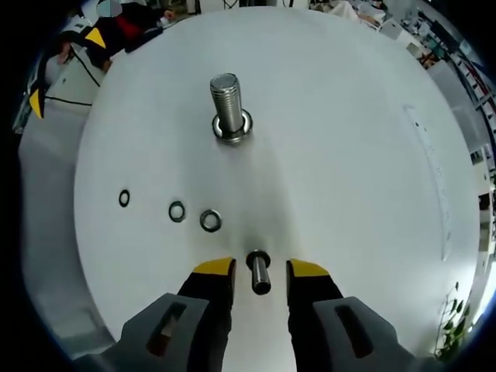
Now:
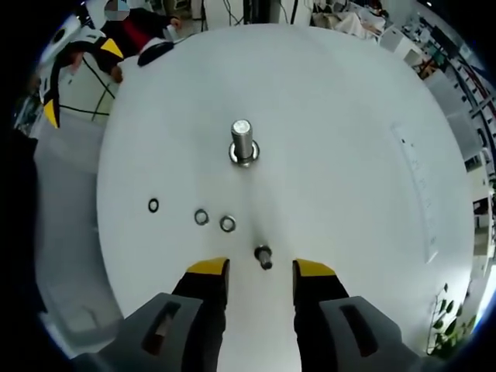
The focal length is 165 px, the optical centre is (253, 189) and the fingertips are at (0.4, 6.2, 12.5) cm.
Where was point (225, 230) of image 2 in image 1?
[206, 229]
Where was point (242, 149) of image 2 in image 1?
[229, 117]
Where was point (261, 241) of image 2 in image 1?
[254, 243]
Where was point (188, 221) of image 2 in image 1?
[163, 217]
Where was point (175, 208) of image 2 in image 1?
[150, 202]
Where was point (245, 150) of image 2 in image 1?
[232, 120]
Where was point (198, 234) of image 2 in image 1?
[174, 234]
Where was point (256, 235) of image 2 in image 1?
[248, 235]
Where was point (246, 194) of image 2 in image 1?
[235, 180]
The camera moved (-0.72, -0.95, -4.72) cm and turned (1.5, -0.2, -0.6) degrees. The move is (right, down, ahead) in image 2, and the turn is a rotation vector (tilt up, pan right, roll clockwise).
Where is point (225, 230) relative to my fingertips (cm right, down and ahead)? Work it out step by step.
Match in image 1: (206, 229)
Lens distortion: small
Without the rotation = (206, 229) rotated by (-1.5, 0.2, 0.6) degrees = (206, 233)
Shift in x = 206 - 225 = -19 px
Pixels from centre = 206 - 253 = -47 px
Depth = (focal length × move right - pixels from centre × move ahead) / shift = (165 × (-0.72) - (-47) × (-4.72)) / (-19) = (-118.8 - 221.84) / (-19) = -340.64 / (-19) = 17.9 cm
Right of the camera ≈ -3.2 cm
Down from the camera ≈ 4.6 cm
Offset = (right, down, depth) - fingertips = (-3.2, 4.6, 17.9) - (0.4, 6.2, 12.5) = (-3.6, -1.6, 5.4) cm
Would closing now pinch that exact spot? no
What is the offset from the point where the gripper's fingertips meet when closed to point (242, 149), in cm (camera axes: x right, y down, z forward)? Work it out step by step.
Match in image 1: (229, 117)
Lens distortion: too large to triangulate
Estimated depth ≈ 16.2 cm
Right of the camera ≈ -1.0 cm
Down from the camera ≈ -4.1 cm
Offset = (right, down, depth) - fingertips = (-1.0, -4.1, 16.2) - (0.4, 6.2, 12.5) = (-1.4, -10.3, 3.7) cm
Would closing now pinch that exact spot? no
